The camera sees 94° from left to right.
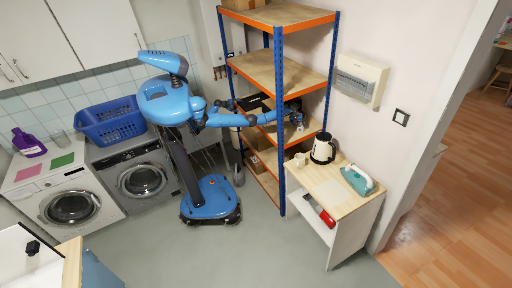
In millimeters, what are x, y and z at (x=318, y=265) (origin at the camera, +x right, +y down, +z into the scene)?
(536, 1041, 2045)

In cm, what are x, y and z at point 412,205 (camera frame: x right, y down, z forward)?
(151.7, 59.6, 231.4)

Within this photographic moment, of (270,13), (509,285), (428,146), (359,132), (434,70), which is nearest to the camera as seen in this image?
(434,70)

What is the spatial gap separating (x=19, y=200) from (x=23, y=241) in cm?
100.2

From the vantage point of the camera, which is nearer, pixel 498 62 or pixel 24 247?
pixel 24 247

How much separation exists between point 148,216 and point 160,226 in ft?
0.707

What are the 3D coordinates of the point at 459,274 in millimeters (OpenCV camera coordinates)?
(1621, 1040, 1901)

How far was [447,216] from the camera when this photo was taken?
228.4 centimetres

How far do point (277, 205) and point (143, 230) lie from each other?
1401 millimetres

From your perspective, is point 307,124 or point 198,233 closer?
point 307,124

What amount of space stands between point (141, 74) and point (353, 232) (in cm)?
241.1

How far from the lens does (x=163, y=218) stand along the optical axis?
2544 mm

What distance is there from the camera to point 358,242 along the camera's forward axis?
78.01 inches

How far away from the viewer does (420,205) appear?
7.868ft

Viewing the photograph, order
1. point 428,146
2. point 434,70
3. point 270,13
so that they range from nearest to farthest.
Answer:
1. point 434,70
2. point 428,146
3. point 270,13

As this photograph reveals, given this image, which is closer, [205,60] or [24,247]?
[24,247]

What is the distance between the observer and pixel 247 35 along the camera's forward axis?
8.553 ft

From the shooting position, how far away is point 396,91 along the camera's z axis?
1300mm

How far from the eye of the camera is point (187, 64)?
1499 millimetres

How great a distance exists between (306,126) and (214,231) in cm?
137.0

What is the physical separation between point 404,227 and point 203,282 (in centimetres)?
189.0

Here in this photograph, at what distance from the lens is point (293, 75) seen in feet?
5.869

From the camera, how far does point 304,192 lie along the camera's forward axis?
2.155 metres
